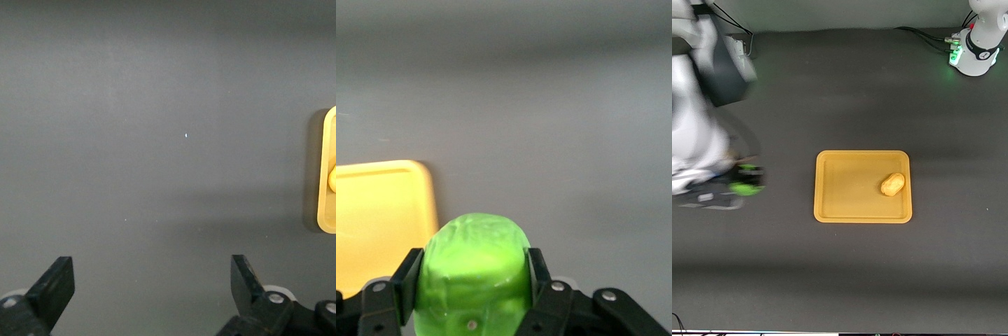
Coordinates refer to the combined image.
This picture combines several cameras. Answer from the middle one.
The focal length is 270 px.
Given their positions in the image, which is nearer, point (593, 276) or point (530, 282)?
point (530, 282)

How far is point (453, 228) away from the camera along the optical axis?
14.2 cm

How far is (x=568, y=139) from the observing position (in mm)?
474

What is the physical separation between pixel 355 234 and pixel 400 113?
9.21 inches

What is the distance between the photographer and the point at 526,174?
478 millimetres

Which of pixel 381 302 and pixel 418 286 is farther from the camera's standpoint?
pixel 418 286

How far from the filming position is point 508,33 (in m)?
0.447

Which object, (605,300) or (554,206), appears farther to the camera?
(554,206)

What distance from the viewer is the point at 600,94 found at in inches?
18.43

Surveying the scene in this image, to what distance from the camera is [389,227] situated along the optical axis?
18.74 inches

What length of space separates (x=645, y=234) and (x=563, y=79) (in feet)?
1.039

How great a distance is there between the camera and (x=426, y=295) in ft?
0.388

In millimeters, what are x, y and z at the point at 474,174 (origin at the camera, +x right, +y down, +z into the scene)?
(-53, 10, 472)

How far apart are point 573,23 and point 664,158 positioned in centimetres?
27.8

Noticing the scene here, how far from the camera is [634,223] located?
19.73 inches

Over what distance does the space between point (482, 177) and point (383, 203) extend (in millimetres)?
184

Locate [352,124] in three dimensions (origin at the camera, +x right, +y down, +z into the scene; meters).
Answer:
(-0.261, -0.075, 0.449)
